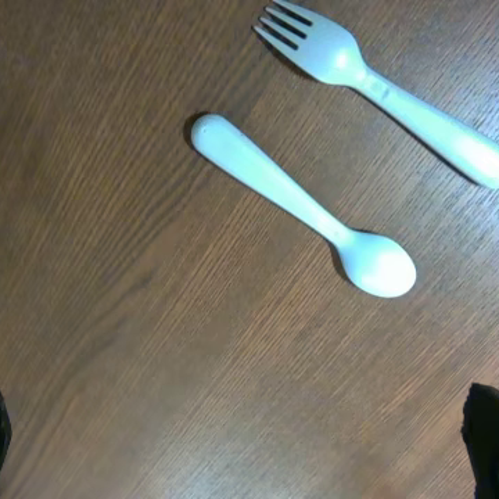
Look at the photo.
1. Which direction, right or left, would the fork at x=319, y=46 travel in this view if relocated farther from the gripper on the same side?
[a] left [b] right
b
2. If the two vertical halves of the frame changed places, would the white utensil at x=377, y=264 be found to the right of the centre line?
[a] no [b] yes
a
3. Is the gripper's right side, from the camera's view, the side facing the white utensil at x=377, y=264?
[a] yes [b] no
a
